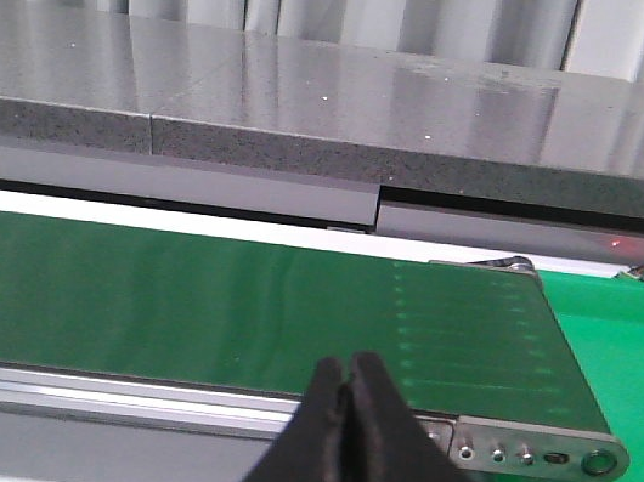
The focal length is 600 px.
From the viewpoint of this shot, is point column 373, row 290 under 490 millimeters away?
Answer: yes
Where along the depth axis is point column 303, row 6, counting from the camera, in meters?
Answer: 1.067 meters
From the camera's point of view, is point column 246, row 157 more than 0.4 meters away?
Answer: yes
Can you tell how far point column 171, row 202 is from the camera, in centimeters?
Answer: 61.0 centimeters
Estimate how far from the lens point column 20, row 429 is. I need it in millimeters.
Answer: 328 millimeters
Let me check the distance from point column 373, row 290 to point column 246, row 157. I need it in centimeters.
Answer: 25.3 centimeters
